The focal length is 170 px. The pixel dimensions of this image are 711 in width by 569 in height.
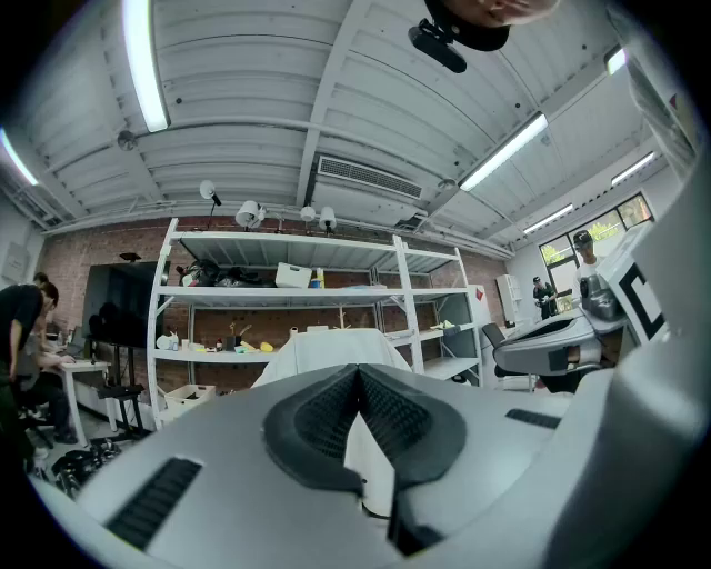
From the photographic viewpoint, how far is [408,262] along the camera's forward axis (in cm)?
190.7

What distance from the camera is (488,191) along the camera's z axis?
1.997 meters

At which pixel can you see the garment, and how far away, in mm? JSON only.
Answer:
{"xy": [323, 353], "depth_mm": 396}

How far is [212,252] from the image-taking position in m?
1.196

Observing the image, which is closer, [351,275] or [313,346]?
[313,346]

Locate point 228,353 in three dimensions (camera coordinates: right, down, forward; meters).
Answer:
(-0.779, 0.427, 0.838)

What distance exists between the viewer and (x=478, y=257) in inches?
133.75

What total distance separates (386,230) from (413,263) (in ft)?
2.130

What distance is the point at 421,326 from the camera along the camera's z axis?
2.137 meters

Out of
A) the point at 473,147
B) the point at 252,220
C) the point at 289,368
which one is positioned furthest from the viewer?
the point at 473,147

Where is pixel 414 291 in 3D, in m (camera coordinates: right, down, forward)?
(0.538, 0.066, 1.463)

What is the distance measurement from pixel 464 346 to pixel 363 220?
2.102m

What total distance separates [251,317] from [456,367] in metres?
2.147

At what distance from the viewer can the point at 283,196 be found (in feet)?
6.313

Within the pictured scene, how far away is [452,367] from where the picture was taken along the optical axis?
1.538 m

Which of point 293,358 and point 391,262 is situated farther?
point 391,262

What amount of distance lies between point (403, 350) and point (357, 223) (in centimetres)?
171.4

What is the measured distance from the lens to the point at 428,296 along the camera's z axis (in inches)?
69.82
